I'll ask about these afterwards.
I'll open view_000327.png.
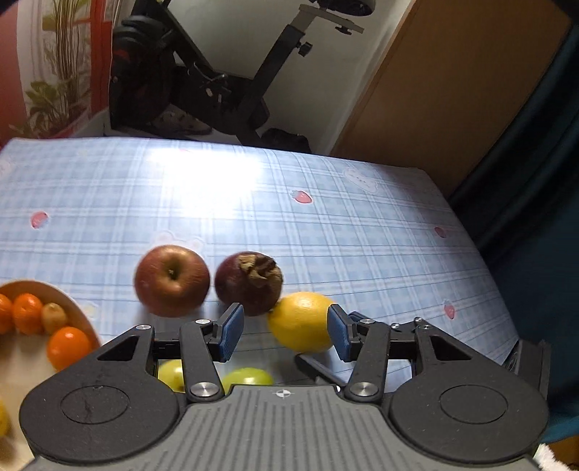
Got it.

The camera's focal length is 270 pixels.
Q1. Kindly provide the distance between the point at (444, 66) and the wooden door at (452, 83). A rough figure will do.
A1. ~43 millimeters

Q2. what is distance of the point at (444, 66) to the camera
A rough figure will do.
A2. ~388 millimeters

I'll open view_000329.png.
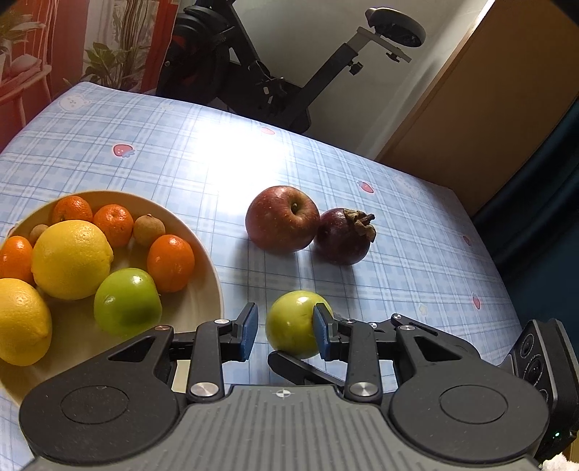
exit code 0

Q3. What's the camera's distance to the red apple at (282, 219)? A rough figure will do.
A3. ~224 millimeters

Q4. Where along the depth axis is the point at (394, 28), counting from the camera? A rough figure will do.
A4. ~570 millimeters

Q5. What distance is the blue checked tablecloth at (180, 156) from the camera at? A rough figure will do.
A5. ~295 millimeters

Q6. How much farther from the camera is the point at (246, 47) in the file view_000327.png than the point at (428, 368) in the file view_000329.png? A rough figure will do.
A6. 875 millimeters

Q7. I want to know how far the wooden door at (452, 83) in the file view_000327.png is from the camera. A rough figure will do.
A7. ~410 millimeters

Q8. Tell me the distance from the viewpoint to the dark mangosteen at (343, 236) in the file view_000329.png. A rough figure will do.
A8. ~254 millimeters

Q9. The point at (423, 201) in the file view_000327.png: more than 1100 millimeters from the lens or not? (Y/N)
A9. N

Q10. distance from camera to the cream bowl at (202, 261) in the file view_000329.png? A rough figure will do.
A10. ~202 millimeters

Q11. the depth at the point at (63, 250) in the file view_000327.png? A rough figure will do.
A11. ~218 millimeters

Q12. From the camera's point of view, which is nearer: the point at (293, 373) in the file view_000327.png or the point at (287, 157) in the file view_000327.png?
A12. The point at (293, 373) in the file view_000327.png

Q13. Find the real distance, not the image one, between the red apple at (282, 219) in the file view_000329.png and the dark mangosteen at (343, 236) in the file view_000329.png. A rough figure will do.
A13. ~67 millimeters

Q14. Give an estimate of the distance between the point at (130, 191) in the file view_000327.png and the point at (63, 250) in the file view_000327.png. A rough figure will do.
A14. ~112 millimeters

